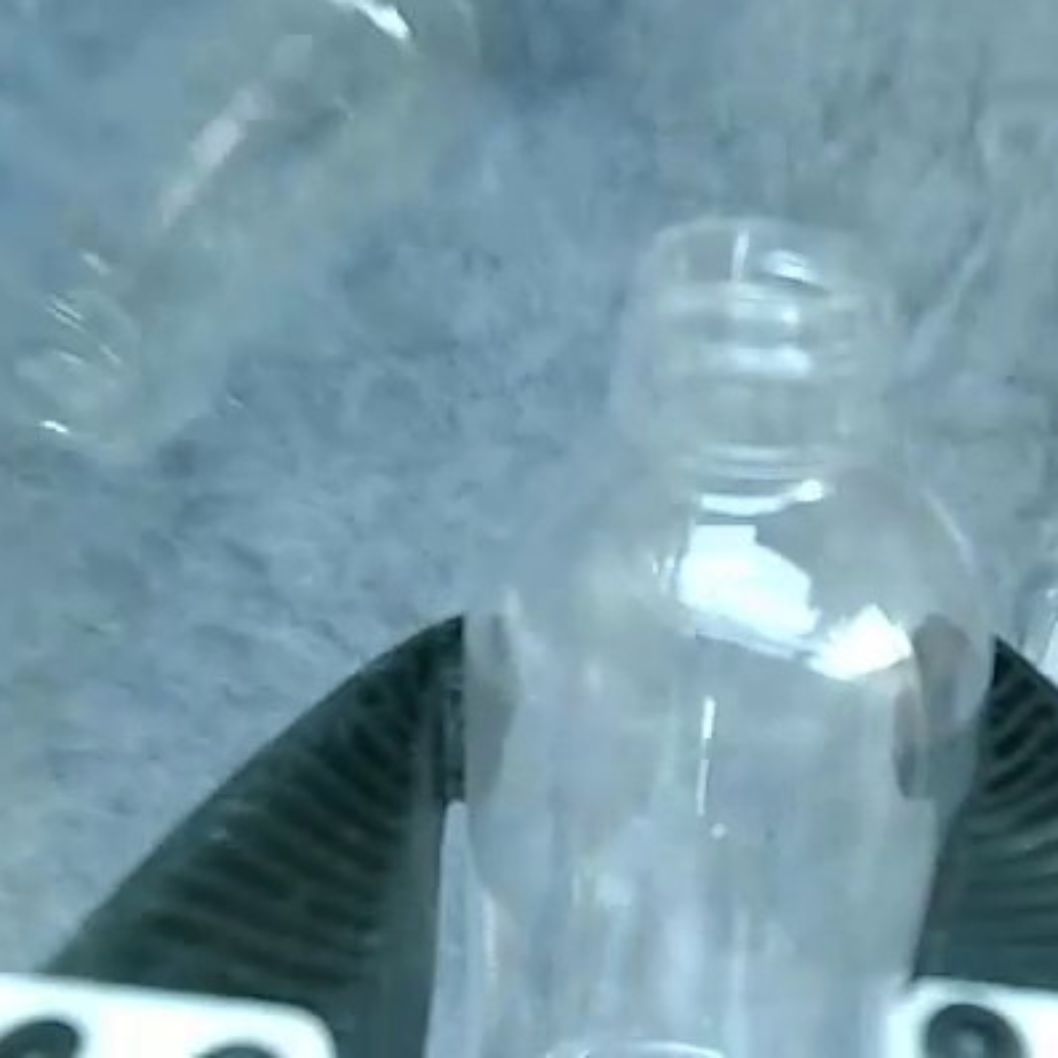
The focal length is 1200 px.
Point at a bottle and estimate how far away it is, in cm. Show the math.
Pixel: (286, 97)
Edge pixels: (142, 33), (342, 228)
Apparent size = sqrt((342 - 142)^2 + (228 - 33)^2) = 279 px
Real size: about 4.9 cm
Depth = focal length * real size / apparent size = 1200 * 4.9 / 279 = 21.1 cm
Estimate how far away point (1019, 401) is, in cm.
22.0
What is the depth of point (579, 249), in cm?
22.0
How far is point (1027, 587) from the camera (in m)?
0.23
